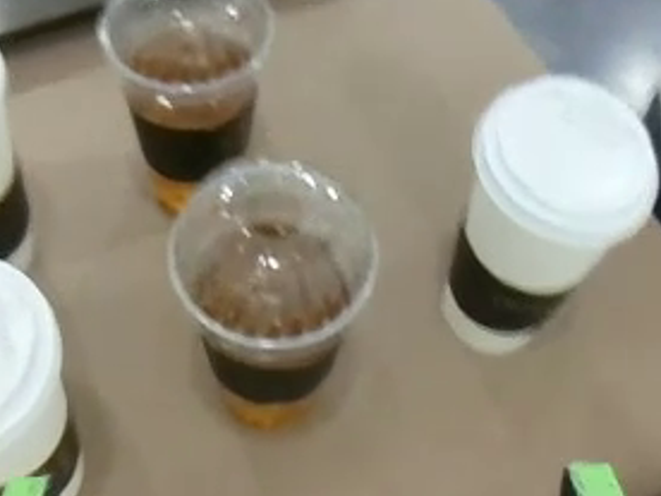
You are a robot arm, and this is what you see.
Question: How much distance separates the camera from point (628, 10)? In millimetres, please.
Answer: 2036

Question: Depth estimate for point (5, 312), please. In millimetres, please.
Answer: 320

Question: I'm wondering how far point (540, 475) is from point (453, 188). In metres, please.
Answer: 0.203

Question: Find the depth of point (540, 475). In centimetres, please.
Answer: 48.2

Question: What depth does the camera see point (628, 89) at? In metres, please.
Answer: 1.896

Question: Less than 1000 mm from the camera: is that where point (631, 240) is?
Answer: yes

